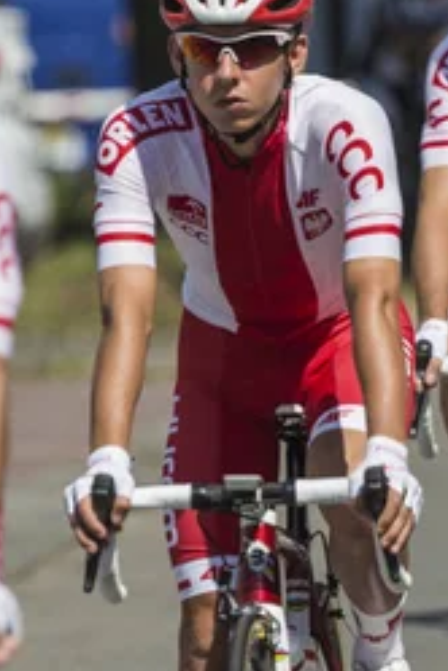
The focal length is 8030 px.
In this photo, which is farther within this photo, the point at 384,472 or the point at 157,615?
the point at 157,615

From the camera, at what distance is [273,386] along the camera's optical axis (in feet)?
50.0

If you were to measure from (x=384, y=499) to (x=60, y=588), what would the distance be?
13360mm

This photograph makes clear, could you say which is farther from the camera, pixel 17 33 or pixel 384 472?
pixel 17 33

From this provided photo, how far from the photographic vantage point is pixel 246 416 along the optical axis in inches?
599

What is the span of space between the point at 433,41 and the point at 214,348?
106 ft

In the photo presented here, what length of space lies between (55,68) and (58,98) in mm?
1658

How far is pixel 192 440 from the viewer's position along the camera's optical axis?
15.1 m

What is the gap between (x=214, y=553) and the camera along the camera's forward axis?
47.7 feet

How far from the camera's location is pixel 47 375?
1506 inches

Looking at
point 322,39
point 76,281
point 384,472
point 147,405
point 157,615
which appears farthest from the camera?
point 322,39

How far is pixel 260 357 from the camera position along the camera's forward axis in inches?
602

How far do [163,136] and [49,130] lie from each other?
152 feet

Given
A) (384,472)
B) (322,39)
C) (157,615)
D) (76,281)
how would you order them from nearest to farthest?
1. (384,472)
2. (157,615)
3. (76,281)
4. (322,39)

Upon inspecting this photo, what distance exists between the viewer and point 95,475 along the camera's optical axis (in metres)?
13.7

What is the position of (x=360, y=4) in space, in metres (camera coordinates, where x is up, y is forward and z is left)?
(2.79, 67.52, -1.15)

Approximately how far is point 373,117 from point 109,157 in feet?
1.73

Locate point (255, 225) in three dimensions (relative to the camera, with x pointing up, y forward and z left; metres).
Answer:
(0.21, 15.18, -0.06)

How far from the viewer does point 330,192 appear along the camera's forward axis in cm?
1499

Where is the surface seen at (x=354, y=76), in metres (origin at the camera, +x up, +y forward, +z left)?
(1.64, 50.89, -0.83)

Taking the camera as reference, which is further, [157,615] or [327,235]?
[157,615]

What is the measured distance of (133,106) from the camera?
15152 millimetres

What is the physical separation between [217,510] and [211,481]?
99 centimetres
